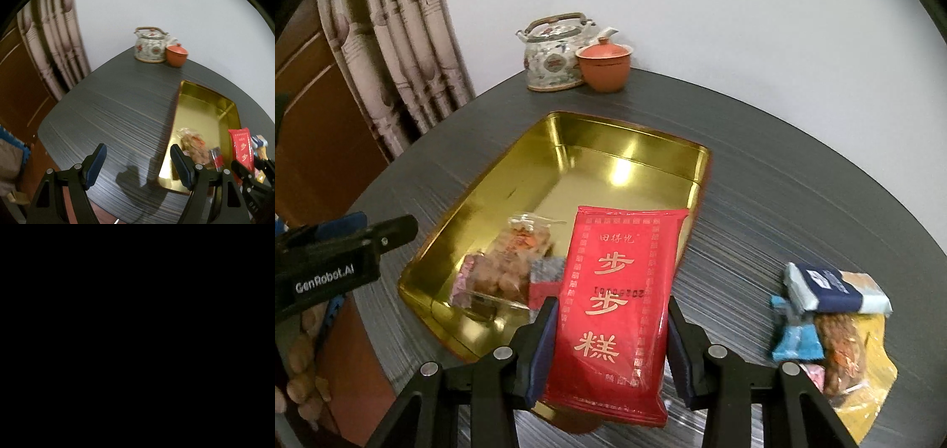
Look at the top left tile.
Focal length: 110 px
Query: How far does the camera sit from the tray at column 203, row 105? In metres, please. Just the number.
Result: 0.248
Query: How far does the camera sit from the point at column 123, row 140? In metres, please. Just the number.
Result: 0.201
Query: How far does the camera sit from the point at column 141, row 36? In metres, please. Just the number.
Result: 0.304
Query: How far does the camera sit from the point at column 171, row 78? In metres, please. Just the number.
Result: 0.312
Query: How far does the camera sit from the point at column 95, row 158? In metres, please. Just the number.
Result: 0.083
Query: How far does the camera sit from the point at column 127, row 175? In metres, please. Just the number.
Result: 0.166
